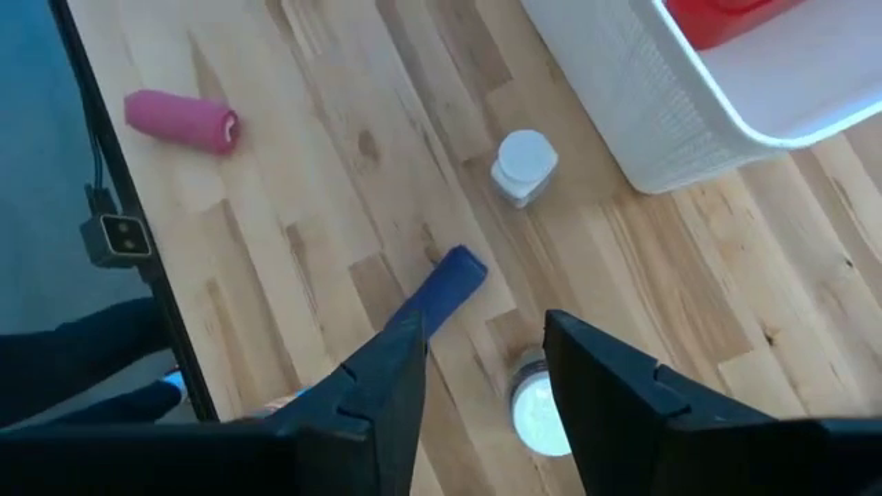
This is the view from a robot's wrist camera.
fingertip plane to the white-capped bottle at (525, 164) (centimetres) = 24
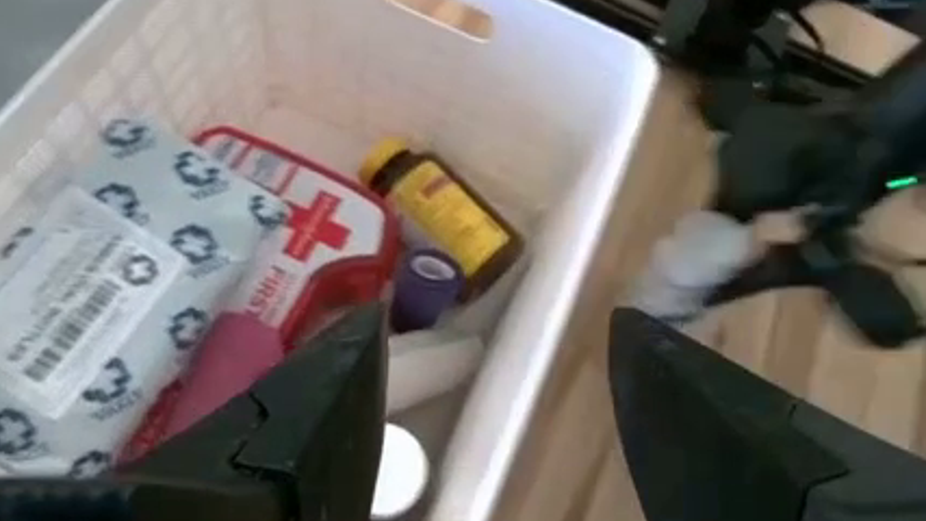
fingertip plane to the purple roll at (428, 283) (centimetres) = 33
